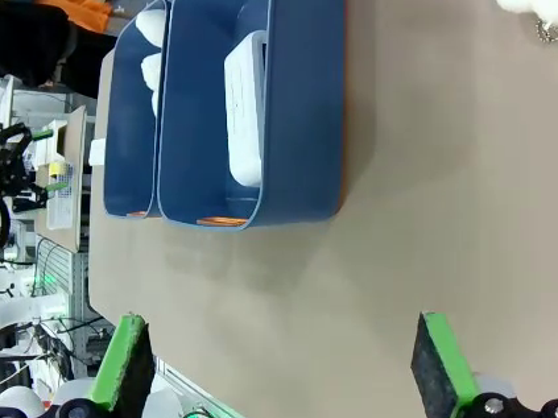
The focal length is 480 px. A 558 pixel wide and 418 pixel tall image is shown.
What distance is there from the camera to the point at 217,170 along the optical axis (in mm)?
552

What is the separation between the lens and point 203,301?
2.041 feet

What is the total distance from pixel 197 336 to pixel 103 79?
700 mm

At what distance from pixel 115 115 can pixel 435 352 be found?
25.90 inches

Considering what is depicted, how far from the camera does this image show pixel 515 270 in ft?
0.958

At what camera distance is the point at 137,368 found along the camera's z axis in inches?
4.62

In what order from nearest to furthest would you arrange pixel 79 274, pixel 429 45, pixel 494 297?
1. pixel 494 297
2. pixel 429 45
3. pixel 79 274

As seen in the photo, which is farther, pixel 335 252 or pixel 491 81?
pixel 335 252

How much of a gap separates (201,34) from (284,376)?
395 millimetres

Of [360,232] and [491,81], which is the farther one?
[360,232]

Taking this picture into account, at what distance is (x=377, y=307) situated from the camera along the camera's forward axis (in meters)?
0.387

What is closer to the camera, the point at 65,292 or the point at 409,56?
the point at 409,56

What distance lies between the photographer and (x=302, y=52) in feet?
1.248

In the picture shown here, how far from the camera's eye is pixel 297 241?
47.3 cm

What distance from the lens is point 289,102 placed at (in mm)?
372

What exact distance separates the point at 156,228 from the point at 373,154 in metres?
0.455

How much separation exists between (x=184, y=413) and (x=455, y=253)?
82.9 centimetres

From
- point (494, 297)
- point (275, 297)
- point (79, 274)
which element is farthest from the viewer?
point (79, 274)

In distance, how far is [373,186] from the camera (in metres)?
0.395

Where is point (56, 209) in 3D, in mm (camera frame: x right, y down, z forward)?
(-1003, 4, 1998)

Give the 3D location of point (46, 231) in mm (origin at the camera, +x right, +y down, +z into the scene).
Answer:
(-1144, 116, 2173)

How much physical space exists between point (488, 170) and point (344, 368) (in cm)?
21.7

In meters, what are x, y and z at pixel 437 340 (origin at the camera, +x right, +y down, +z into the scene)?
(0.042, 0.035, 0.119)
